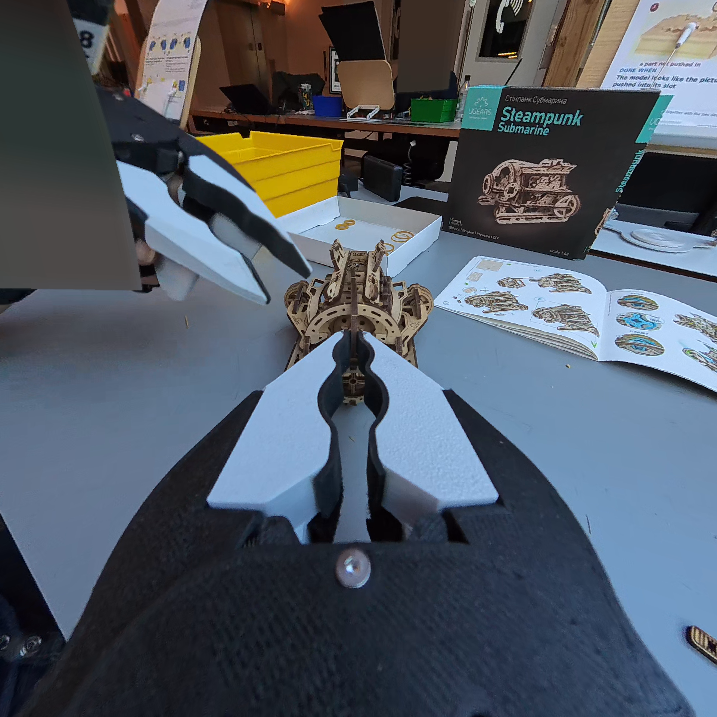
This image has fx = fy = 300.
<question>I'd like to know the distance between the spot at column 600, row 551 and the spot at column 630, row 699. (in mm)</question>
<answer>The Euclidean distance from the spot at column 600, row 551 to the spot at column 630, row 699 measures 153 mm.</answer>
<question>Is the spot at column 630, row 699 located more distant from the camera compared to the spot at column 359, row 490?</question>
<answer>nope</answer>
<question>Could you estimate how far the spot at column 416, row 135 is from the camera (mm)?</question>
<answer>Relative to the camera, the spot at column 416, row 135 sits at a depth of 1649 mm.</answer>
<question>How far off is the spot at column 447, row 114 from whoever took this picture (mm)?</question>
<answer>The range from the camera to the spot at column 447, row 114 is 1761 mm.</answer>
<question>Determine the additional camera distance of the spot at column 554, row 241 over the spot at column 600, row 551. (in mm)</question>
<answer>The depth gap between the spot at column 600, row 551 and the farther spot at column 554, row 241 is 252 mm.</answer>
